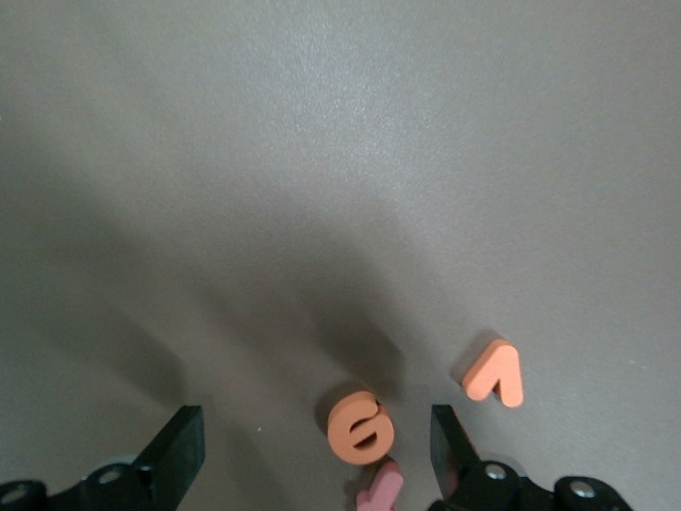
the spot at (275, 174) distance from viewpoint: 14.9 cm
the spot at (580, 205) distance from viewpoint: 15.4 cm
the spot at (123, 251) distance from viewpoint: 15.2 cm
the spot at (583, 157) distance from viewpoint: 15.1 cm
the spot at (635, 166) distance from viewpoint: 15.2 cm
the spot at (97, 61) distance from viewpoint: 14.3 cm
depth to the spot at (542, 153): 15.1 cm
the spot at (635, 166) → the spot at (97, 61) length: 19.8 cm
